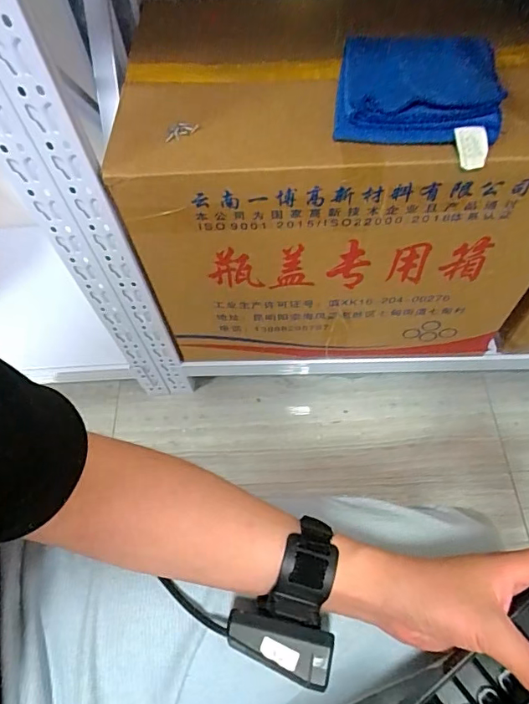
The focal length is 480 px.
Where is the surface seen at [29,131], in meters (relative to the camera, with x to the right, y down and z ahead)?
(-0.245, -0.230, 0.497)

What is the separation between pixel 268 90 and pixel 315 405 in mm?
628

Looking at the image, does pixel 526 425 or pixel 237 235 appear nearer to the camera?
pixel 237 235

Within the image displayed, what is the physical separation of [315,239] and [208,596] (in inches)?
17.43

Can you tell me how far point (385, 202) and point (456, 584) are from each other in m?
0.423

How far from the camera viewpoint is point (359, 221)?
59.4 cm

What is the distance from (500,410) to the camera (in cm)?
100.8

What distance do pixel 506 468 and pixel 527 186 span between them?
611 mm

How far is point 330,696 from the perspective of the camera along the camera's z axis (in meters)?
0.355

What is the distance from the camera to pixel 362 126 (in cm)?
54.0

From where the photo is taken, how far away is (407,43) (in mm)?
573

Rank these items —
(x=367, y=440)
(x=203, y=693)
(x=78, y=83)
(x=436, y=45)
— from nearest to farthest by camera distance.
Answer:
(x=203, y=693) < (x=436, y=45) < (x=78, y=83) < (x=367, y=440)

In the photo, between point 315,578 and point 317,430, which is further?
point 317,430

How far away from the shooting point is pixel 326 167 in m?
0.529

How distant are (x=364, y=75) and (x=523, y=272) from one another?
35.7 centimetres

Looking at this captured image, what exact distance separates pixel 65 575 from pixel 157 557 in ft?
0.285

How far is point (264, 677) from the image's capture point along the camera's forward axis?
34.0 centimetres

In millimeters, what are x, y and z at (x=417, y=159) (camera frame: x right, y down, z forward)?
(168, -212, 524)

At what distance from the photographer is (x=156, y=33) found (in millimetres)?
829

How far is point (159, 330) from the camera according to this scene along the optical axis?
0.834 metres

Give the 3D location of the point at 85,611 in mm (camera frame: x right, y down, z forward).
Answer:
(-128, 186, 341)

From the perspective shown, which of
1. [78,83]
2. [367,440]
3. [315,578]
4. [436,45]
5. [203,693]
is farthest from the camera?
[367,440]

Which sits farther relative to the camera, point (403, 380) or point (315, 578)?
point (403, 380)
